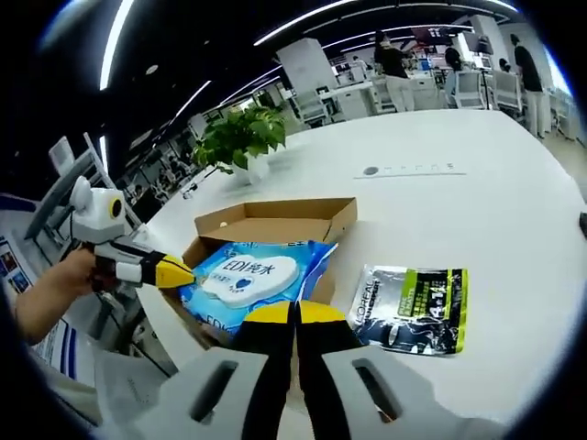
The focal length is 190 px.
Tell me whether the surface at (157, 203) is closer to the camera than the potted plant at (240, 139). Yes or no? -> No.
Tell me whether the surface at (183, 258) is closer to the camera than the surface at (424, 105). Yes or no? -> Yes.
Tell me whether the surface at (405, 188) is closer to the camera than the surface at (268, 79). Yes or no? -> Yes.
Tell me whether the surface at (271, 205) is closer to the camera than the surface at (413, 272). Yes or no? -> No.
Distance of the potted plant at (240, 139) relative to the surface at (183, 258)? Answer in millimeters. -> 441 mm.
